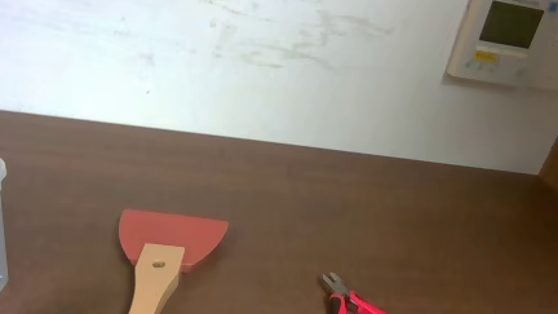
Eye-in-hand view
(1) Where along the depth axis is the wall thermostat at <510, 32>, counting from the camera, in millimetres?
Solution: I'd say 595 mm.
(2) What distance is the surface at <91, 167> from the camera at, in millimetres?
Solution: Estimated at 493 mm.
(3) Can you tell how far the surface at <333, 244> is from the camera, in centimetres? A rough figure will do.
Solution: The depth is 43 cm.
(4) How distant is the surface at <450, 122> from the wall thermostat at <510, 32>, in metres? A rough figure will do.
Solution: It's about 0.15 m.
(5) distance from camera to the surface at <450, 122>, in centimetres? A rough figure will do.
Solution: Depth: 66 cm.
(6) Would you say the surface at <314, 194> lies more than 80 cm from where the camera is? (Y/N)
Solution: N
